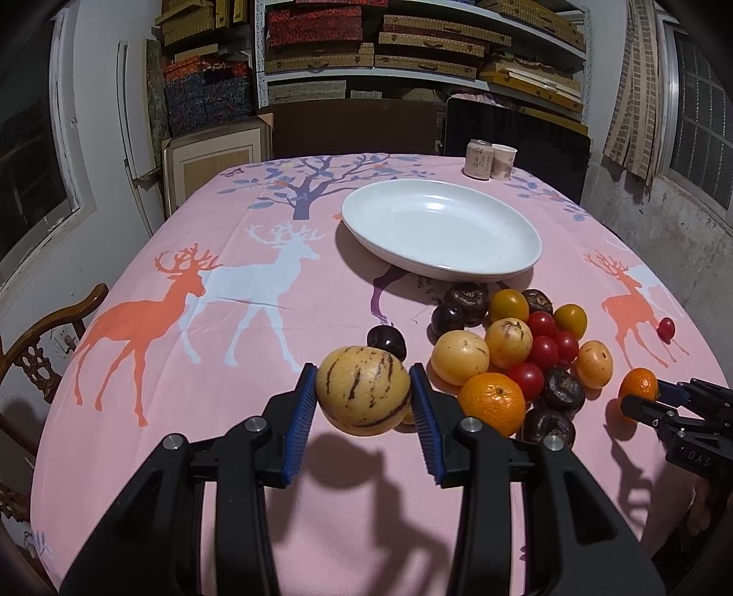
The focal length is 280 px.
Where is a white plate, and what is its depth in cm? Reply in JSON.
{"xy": [441, 230], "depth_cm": 35.4}
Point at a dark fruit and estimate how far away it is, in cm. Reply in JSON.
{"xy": [385, 338], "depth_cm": 19.9}
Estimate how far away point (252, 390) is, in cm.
18.4
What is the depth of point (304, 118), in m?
1.165
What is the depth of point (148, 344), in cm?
20.1
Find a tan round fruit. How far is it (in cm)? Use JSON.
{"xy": [362, 385], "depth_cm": 10.2}
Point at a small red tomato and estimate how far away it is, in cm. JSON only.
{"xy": [527, 375], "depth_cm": 17.0}
